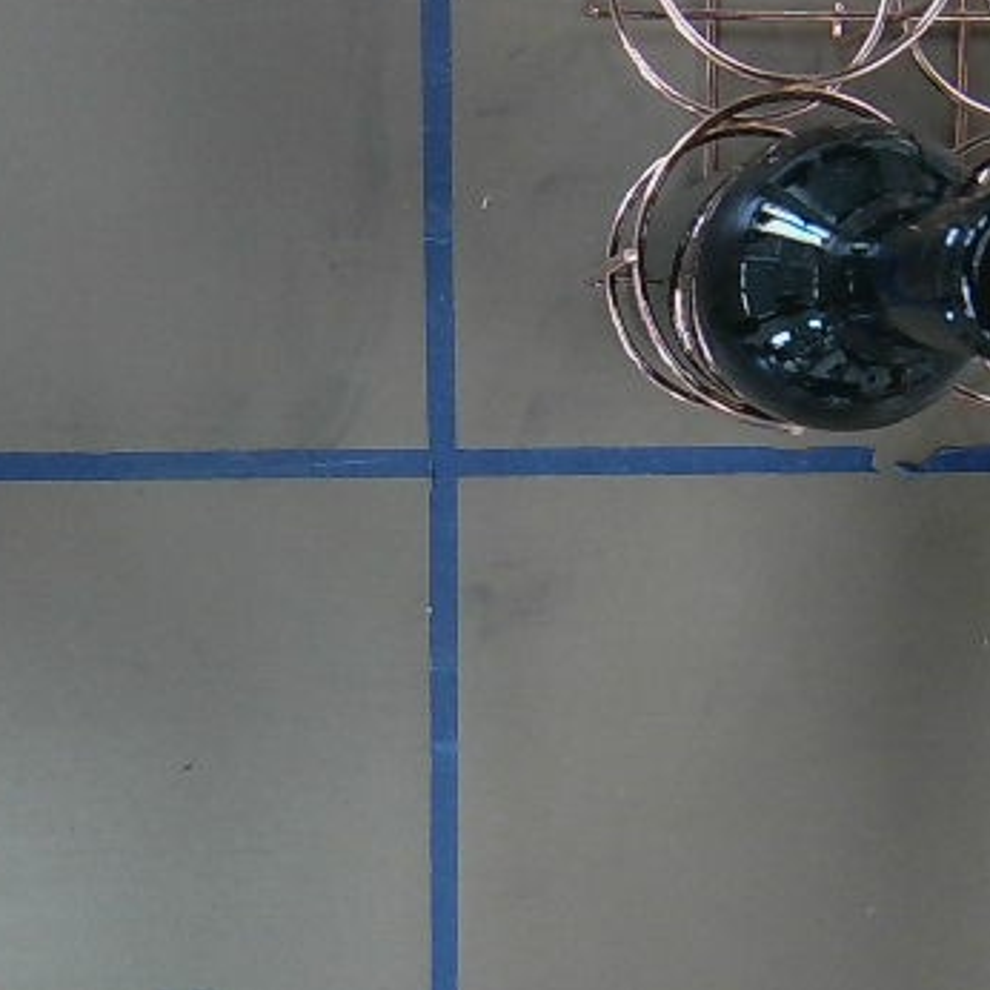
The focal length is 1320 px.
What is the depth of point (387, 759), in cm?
48.0
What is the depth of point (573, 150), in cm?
45.4
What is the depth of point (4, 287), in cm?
45.1
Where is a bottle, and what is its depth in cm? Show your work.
Pixel: (848, 270)
Edges: (831, 126), (949, 387)
Span in pixels = sqrt((949 - 831)^2 + (387 - 126)^2) = 286 px
Actual span ≈ 6.5 cm
Distance from the camera = focal length * actual span / span in pixels = 1320 * 6.5 / 286 = 30.0 cm
